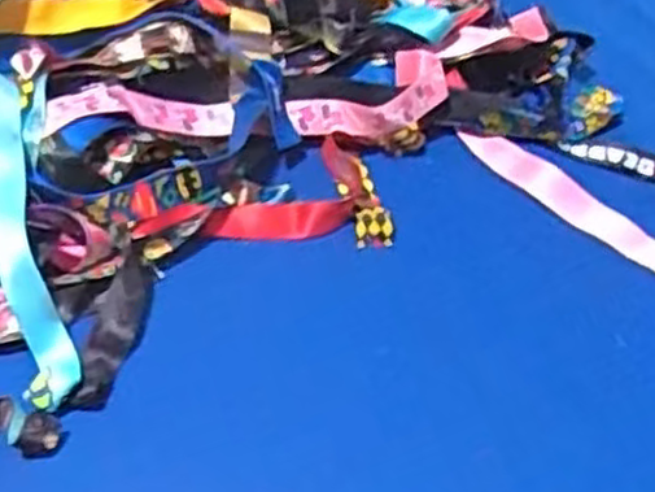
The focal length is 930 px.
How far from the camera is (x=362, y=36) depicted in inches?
23.52

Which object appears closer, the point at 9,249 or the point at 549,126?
the point at 9,249

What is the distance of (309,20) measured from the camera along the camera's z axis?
590 mm

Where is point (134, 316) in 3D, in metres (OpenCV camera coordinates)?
(-0.098, 0.035, 0.463)

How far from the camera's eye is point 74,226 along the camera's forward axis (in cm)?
47.4

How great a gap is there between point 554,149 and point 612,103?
0.214ft

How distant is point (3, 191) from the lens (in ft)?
1.521

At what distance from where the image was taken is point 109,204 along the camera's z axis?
468 mm

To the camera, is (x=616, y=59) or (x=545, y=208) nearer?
(x=545, y=208)

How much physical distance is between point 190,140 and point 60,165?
0.277ft

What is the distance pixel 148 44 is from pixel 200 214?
0.105 meters

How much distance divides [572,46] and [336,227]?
0.244 m

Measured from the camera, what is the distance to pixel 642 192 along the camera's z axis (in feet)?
1.950

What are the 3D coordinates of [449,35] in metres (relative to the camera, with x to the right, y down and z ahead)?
(0.078, -0.136, 0.613)

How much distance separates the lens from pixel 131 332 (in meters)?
0.460

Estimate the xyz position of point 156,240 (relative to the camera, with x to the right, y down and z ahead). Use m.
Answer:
(-0.094, -0.003, 0.502)

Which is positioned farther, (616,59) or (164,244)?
(616,59)

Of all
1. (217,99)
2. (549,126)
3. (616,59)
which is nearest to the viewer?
(217,99)

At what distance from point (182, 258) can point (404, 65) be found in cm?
19.7

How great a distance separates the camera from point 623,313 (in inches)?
21.05

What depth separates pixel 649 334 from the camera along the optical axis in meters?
0.528

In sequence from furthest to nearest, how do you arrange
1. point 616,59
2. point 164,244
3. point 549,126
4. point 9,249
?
point 616,59
point 549,126
point 164,244
point 9,249

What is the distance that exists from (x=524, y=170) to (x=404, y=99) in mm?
87
